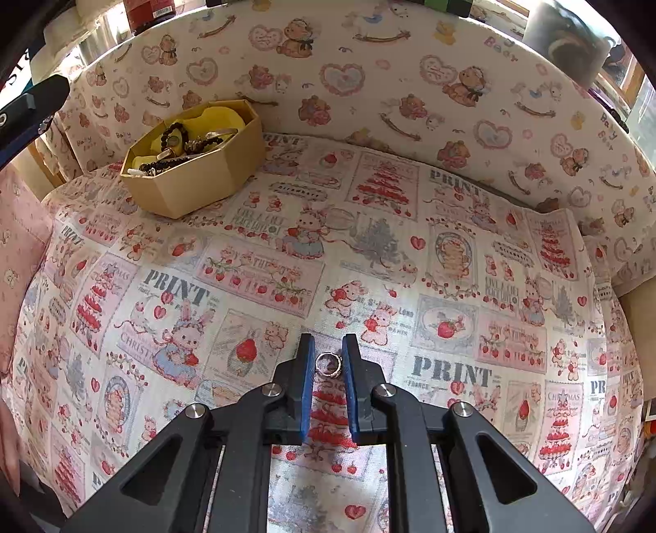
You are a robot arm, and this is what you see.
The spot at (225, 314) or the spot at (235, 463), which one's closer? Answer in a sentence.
Comparing the spot at (235, 463) with the spot at (225, 314), the nearer to the camera is the spot at (235, 463).
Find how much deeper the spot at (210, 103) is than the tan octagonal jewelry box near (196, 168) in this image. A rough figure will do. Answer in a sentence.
Seen from the camera, the spot at (210, 103) lies further off than the tan octagonal jewelry box near (196, 168) by about 5 cm.
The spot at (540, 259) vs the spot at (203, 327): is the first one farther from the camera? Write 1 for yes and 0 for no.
1
